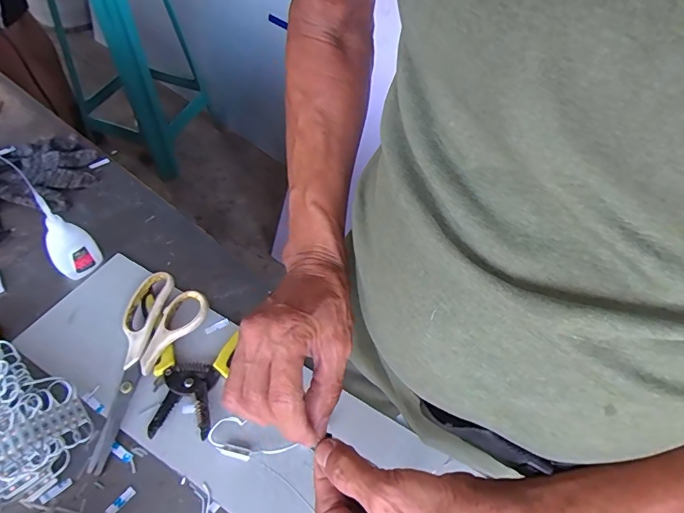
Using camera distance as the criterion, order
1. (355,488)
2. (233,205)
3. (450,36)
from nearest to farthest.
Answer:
(450,36), (355,488), (233,205)

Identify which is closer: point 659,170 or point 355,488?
point 659,170

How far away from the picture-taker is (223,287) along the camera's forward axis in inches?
19.78

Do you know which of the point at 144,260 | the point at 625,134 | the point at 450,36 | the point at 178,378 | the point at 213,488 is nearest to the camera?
the point at 625,134

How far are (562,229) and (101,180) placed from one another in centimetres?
57.0

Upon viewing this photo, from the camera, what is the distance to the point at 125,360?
43.3 centimetres

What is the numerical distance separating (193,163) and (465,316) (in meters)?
1.659

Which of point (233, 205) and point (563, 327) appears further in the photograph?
point (233, 205)

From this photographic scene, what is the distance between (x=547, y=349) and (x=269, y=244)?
1290 millimetres

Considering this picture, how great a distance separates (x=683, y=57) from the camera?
144 mm

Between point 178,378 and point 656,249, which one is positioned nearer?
point 656,249

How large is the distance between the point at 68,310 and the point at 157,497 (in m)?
0.221

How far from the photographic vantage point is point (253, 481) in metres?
0.383

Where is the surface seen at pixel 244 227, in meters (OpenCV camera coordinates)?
(-0.329, -0.097, 1.513)

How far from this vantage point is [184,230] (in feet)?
1.814

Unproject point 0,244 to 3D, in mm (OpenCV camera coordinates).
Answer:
(-392, -14, 516)

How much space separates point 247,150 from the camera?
5.897ft

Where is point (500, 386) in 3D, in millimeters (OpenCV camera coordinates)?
(87, 72, 246)

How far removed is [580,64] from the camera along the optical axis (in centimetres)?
16.5

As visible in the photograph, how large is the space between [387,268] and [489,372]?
8.5 cm

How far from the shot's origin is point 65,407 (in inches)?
15.53

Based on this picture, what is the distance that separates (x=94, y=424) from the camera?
0.400 m

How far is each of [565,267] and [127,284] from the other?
0.445m
